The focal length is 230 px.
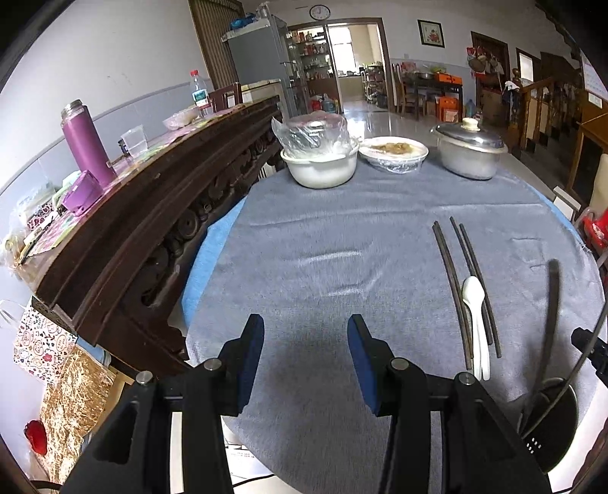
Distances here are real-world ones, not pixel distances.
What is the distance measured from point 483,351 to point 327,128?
456 mm

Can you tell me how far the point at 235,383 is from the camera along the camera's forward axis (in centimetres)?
6.9

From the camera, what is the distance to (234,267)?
0.368 metres

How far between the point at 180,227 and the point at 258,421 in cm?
34.3

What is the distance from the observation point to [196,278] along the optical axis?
0.369 m

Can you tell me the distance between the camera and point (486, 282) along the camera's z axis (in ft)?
0.840

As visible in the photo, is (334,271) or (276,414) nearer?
(276,414)

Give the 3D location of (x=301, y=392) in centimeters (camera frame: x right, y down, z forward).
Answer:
(-0.1, 13.8, 21.8)

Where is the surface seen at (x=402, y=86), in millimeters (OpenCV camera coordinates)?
(1765, -3081, 2989)

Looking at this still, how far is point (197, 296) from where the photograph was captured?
34.2 cm

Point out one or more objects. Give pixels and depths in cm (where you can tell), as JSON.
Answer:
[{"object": "dark wooden sideboard", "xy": [160, 198], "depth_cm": 31.8}, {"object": "lidded metal pot", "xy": [469, 150], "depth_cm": 38.7}, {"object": "dark round utensil holder", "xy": [551, 414]}, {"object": "chopsticks", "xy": [454, 286], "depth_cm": 26.6}, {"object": "purple flask", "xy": [84, 141]}, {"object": "plastic bag", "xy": [321, 156], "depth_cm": 43.3}]

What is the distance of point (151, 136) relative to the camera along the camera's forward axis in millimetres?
1195

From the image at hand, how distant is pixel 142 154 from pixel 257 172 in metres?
0.353

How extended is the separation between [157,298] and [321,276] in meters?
0.268

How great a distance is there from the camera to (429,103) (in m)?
2.987

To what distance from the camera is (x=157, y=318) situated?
12.48 inches

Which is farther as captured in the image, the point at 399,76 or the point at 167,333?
the point at 399,76

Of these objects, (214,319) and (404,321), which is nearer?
(404,321)
